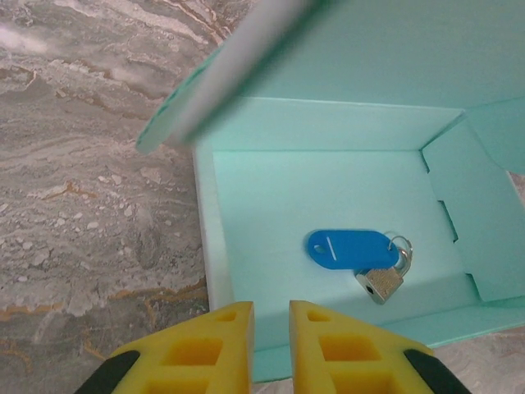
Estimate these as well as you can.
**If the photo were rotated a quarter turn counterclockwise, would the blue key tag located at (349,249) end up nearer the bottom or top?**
top

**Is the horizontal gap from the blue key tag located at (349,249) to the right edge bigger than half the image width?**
no

